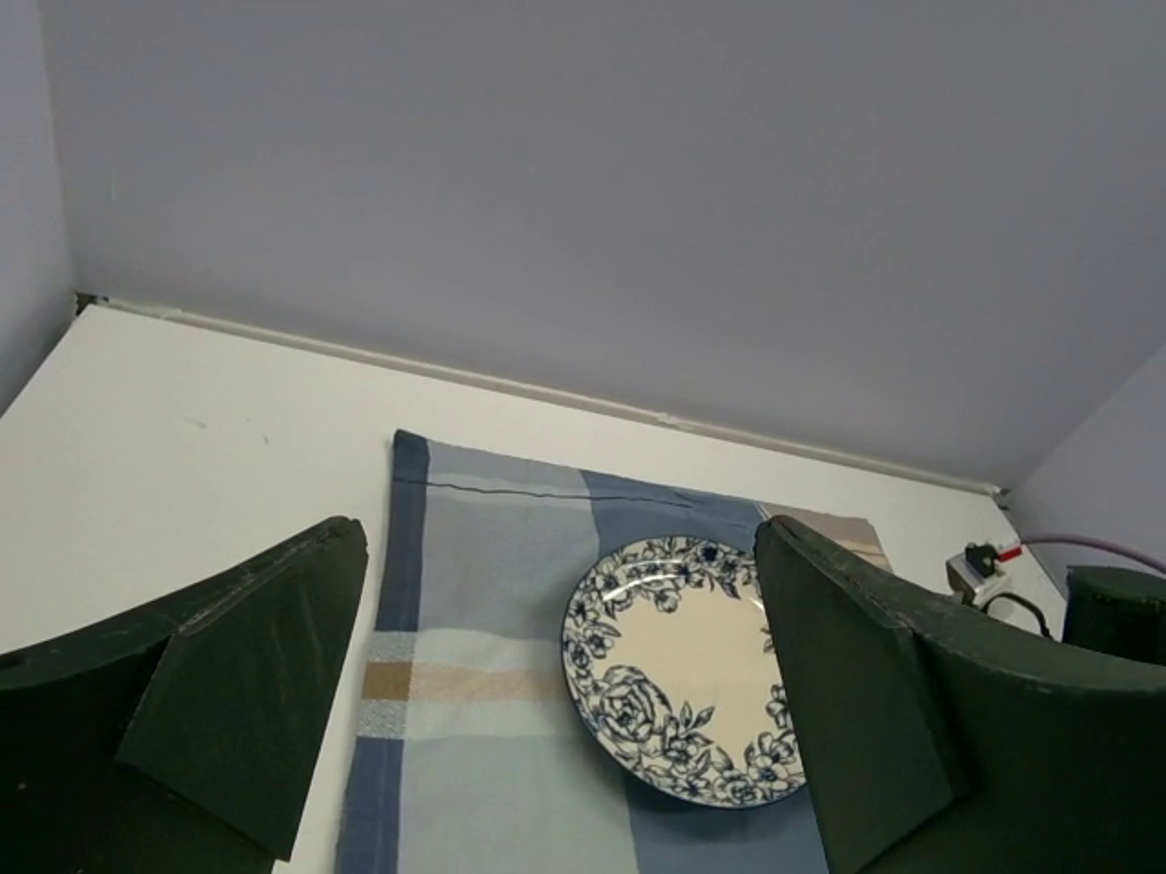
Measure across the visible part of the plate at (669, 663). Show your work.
Physical size ≈ 21.6 cm
Opposite edges: (641, 542), (703, 804)
Apparent size = sqrt((703 - 641)^2 + (804 - 542)^2) = 269 px
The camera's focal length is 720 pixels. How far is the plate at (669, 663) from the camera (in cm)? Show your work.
Depth = focal length * physical size / apparent size = 720 * 21.6 / 269 = 57.8 cm
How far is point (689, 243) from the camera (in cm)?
71.1
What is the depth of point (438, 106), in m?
0.60
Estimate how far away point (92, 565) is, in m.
0.47
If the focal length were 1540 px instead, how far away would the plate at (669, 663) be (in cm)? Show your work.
Depth = focal length * physical size / apparent size = 1540 * 21.6 / 269 = 123.7 cm
